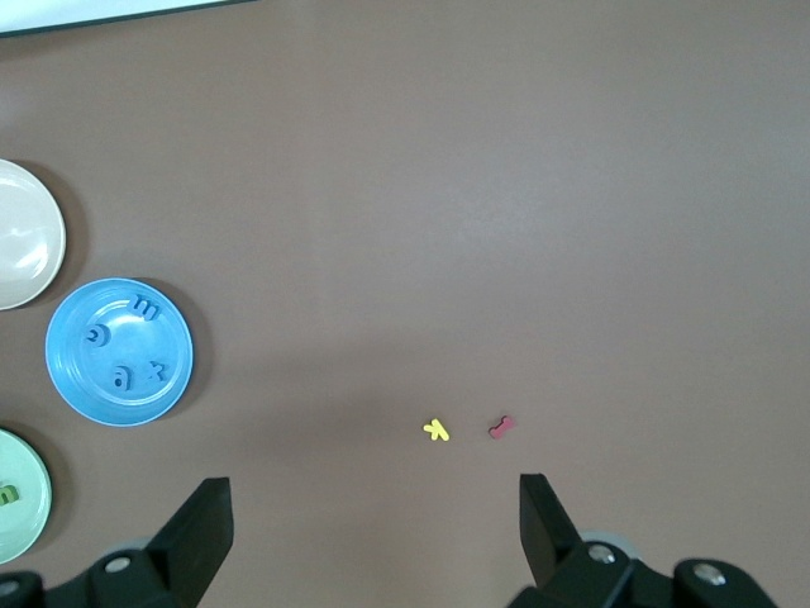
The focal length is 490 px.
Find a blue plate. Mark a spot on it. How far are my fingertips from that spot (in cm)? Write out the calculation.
Where the fingertips would meet: pixel (375, 484), depth ≈ 16.4 cm
Blue plate: pixel (119, 354), depth ≈ 65.9 cm
Ahead = object depth − fingertip depth = 65.9 − 16.4 = 49.5 cm
Right of the fingertips ≈ -38.0 cm
Down from the fingertips ≈ 0.5 cm
Total distance = √(ahead² + right² + down²) = √(49.5² + (-38.0)² + 0.5²) = 62.4 cm
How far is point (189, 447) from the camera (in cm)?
67.3
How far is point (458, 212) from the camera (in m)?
0.640
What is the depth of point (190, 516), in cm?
12.3
